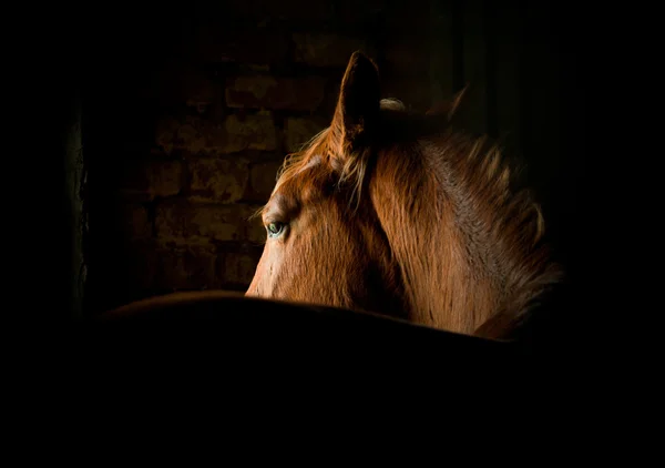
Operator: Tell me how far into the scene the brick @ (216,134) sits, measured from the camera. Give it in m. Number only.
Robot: 1.43
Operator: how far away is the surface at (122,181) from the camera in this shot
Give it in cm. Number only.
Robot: 141
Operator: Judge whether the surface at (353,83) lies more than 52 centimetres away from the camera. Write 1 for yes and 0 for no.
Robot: 1
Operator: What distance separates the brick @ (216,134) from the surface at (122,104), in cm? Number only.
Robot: 18
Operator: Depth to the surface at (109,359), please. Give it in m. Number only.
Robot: 0.52
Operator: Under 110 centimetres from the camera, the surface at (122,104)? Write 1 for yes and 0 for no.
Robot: 0
